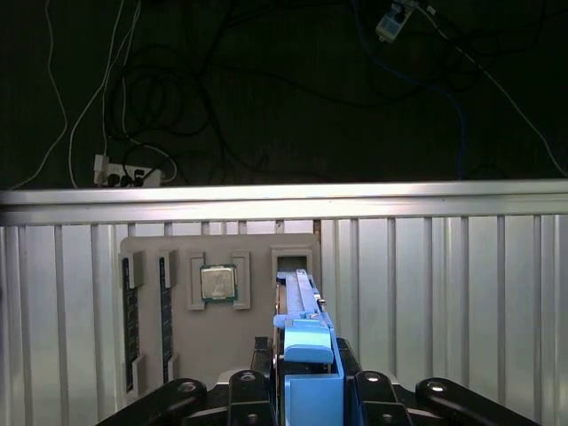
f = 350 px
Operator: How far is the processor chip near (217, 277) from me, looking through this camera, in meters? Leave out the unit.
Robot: 0.354
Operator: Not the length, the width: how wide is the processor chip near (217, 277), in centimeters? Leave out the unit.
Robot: 3.4
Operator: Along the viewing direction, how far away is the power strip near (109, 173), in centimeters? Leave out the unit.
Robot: 118.0
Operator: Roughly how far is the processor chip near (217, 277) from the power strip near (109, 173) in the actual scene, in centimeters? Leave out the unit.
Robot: 100.0
